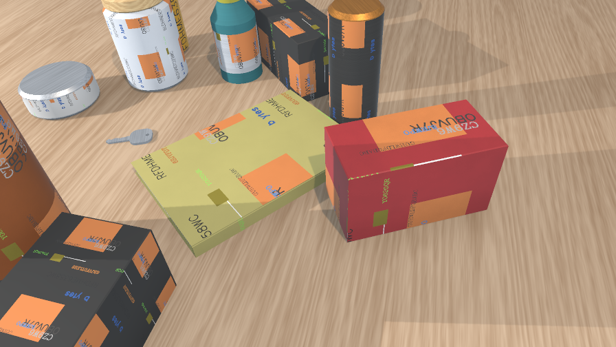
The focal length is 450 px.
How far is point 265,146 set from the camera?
45.7 centimetres

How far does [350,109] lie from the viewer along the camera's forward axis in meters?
0.466

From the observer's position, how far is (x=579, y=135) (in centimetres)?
46.9

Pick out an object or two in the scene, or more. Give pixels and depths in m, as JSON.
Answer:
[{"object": "box", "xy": [411, 168], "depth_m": 0.339}, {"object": "can", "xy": [59, 90], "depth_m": 0.517}]

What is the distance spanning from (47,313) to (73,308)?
15 millimetres

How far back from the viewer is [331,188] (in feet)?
1.315

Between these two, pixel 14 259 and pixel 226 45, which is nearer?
pixel 14 259

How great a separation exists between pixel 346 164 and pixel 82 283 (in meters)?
0.197

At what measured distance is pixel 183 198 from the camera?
409 millimetres

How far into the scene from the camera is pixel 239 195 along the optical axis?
0.409 metres

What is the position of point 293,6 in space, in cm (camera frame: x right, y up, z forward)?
(-1.7, 20.6, 55.1)

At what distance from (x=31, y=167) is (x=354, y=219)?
0.242 m

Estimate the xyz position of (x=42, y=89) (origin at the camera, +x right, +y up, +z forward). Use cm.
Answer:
(-31.0, 9.9, 52.1)

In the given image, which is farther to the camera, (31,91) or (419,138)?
(31,91)

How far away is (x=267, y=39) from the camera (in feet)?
1.830

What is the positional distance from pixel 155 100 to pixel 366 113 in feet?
0.876

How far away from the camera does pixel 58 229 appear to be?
31.4 cm

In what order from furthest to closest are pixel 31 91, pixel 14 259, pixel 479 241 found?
1. pixel 31 91
2. pixel 479 241
3. pixel 14 259
